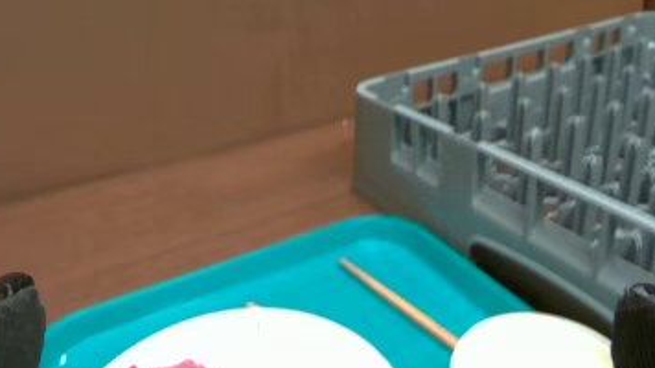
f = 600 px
fingertips—the plate located at <275, 361> distance? Answer in metres. Tell me briefly.
=> Close to 0.301m.
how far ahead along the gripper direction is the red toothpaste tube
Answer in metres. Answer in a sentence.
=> I don't see a red toothpaste tube.
Locate a chopstick with one point.
=> <396, 302>
